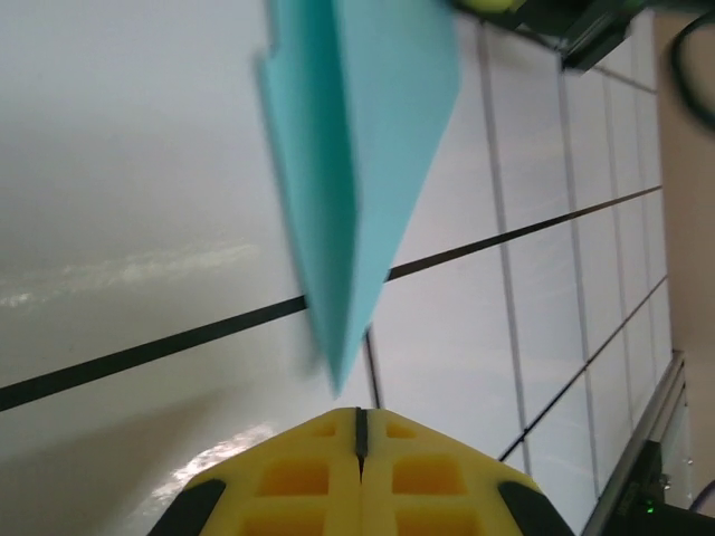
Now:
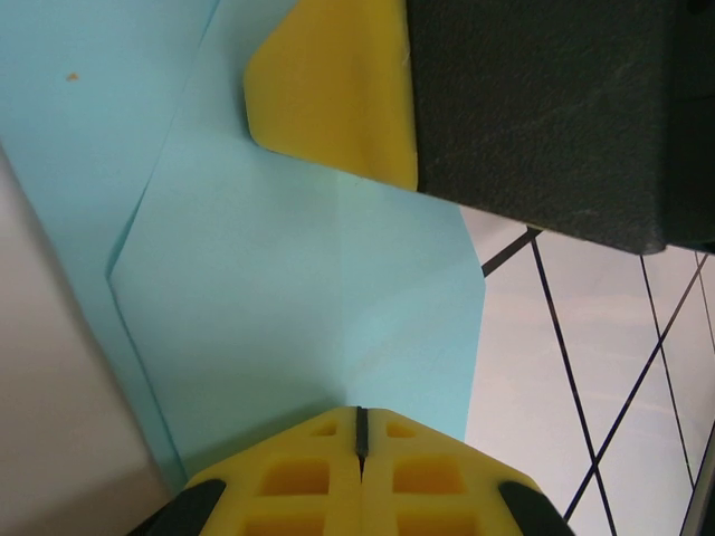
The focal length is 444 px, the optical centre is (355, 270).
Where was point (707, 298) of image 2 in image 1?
[628, 350]
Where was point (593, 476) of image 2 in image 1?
[520, 443]
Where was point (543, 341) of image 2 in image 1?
[499, 319]
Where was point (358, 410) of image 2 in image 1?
on the gripper
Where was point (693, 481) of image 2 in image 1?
[598, 495]
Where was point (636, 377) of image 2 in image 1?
[563, 384]
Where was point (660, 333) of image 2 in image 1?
[587, 359]
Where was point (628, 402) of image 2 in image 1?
[555, 400]
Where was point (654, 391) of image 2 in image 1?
[576, 402]
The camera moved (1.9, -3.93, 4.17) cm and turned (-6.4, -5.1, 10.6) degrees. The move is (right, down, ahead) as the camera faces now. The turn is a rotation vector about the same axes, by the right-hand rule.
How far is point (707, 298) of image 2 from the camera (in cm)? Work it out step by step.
Same point in image 1: (628, 350)
Lens distortion: small
With the camera's turn undone = (628, 350) rotated by (6.4, 5.1, -10.6) degrees = (689, 245)
Shift in y = 245 - 298 = -53 px
Pixels from centre = 245 - 270 = -25 px
Depth = (focal length * move down - pixels from centre * move ahead) / shift = (444 * (-3.93) - (-25) * 4.17) / (-53) = (-1744.92 - (-104.25)) / (-53) = -1640.67 / (-53) = 31.0 cm
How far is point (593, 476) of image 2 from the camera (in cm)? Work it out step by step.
Same point in image 1: (520, 443)
Lens distortion: small
With the camera's turn undone = (520, 443) rotated by (6.4, 5.1, -10.6) degrees = (585, 357)
Shift in y = 357 - 476 = -119 px
Pixels from centre = 357 - 270 = 87 px
Depth = (focal length * move down - pixels from centre * move ahead) / shift = (444 * (-3.93) - 87 * 4.17) / (-119) = (-1744.92 - 362.79) / (-119) = -2107.71 / (-119) = 17.7 cm
